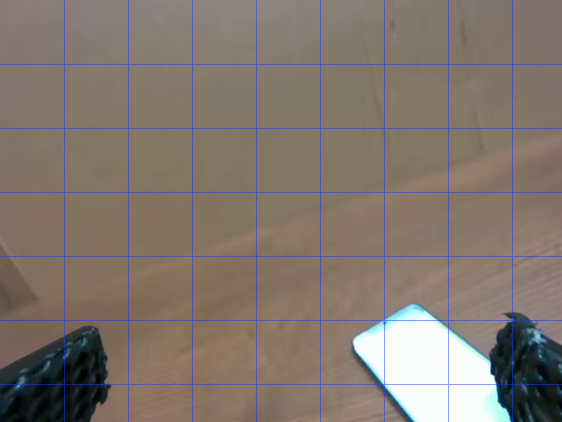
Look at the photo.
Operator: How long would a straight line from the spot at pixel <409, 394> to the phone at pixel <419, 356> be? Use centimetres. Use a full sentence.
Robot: The Euclidean distance from the spot at pixel <409, 394> to the phone at pixel <419, 356> measures 3.5 cm.
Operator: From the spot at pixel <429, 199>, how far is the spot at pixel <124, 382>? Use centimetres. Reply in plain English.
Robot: Straight-line distance, the spot at pixel <429, 199> to the spot at pixel <124, 382>: 45.0 cm.
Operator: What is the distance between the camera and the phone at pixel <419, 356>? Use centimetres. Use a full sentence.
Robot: The depth of the phone at pixel <419, 356> is 30.3 cm.
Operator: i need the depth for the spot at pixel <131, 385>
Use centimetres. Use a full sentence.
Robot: In this image, the depth of the spot at pixel <131, 385> is roughly 40.6 cm.
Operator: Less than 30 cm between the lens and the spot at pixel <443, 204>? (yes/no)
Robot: no
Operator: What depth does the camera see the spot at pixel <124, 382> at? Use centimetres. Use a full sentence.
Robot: The spot at pixel <124, 382> appears at a camera distance of 41.4 cm.
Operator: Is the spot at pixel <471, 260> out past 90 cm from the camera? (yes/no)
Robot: no
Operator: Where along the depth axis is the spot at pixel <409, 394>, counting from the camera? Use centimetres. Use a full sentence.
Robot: The depth of the spot at pixel <409, 394> is 27.8 cm.
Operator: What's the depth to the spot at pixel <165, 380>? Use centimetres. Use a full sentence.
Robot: The distance from the camera to the spot at pixel <165, 380> comes out to 39.5 cm.
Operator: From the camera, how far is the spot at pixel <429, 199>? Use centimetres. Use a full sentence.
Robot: The depth of the spot at pixel <429, 199> is 54.0 cm.
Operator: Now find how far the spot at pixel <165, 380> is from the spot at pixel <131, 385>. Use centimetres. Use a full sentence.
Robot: Going straight from the spot at pixel <131, 385> to the spot at pixel <165, 380> covers 4.2 cm.
